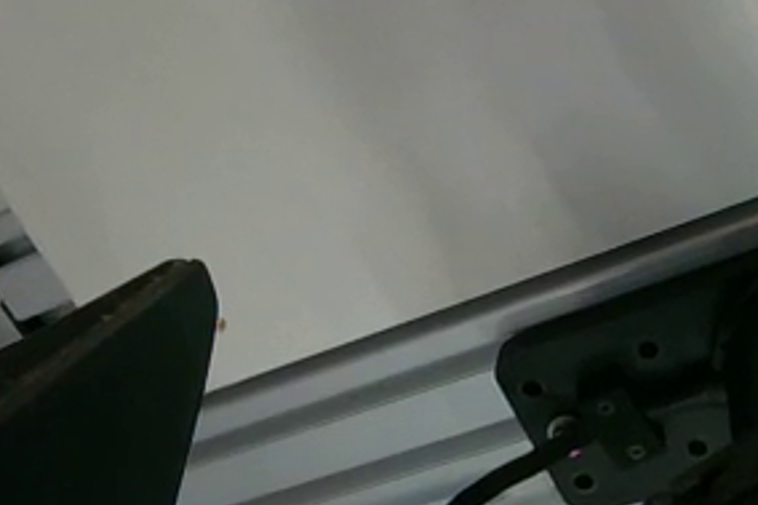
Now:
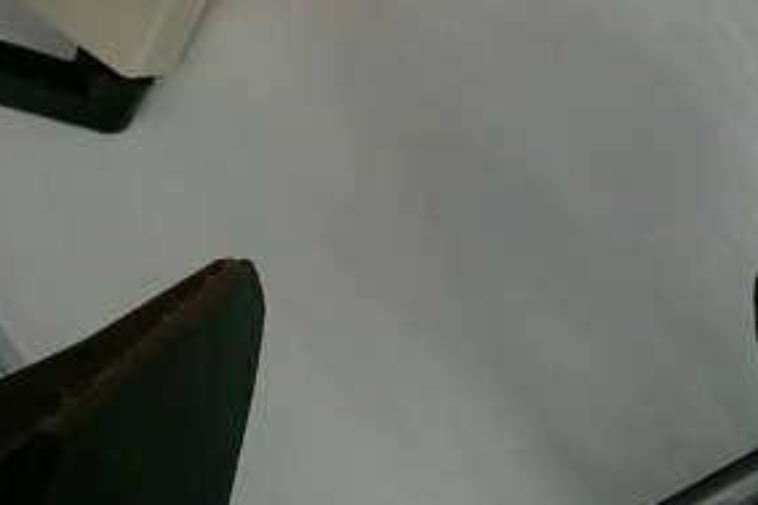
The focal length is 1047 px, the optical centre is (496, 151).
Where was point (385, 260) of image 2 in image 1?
out of view
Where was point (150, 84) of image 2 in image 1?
out of view
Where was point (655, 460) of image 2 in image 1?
[611, 207]
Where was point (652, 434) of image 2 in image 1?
[614, 179]
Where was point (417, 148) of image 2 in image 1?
out of view
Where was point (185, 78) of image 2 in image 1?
out of view
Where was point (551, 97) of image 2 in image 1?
out of view
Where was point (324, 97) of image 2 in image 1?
out of view
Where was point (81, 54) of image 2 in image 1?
out of view
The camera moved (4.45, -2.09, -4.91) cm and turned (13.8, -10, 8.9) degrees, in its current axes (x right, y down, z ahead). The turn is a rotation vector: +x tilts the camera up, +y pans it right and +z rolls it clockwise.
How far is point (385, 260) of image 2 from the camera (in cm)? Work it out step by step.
In image 1: out of view, so can't triangulate
Depth by eye: about 35.3 cm
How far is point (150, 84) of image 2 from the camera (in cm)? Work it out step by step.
In image 1: out of view, so can't triangulate
Depth by eye: about 35.2 cm
